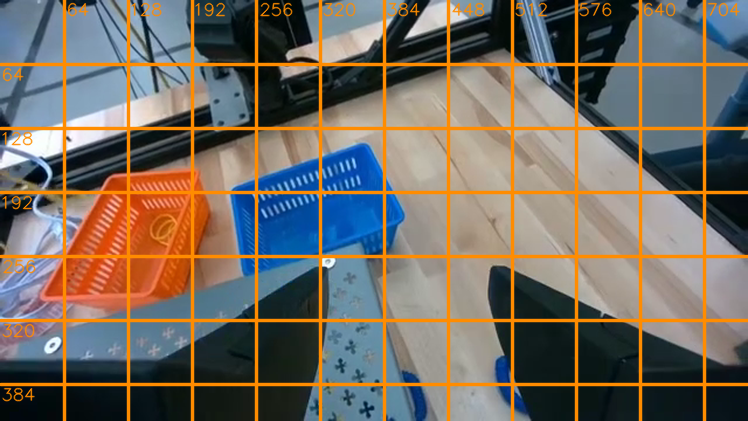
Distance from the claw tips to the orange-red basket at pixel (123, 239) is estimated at 17.3 inches.
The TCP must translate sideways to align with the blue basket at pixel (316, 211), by 3.2 inches to the left.
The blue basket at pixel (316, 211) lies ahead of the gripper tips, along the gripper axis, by 12.1 inches.
